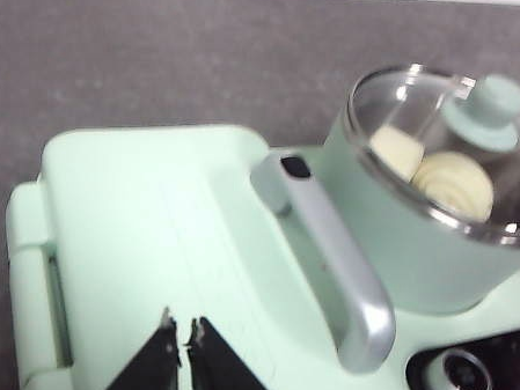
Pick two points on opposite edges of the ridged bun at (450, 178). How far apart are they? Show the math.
True size ≈ 5.2 cm
Edge pixels: (423, 160), (491, 205)
Size in pixels = √((491 - 423)² + (205 - 160)²) = 82 px
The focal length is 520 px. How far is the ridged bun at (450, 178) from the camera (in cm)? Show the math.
Distance from the camera = focal length · true size / size in pixels = 520 · 5.2 / 82 = 33.0 cm
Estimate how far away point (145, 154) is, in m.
0.354
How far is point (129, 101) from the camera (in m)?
0.528
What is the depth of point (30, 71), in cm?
52.6
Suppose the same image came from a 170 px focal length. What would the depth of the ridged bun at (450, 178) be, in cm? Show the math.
Distance from the camera = focal length · true size / size in pixels = 170 · 5.2 / 82 = 10.8 cm
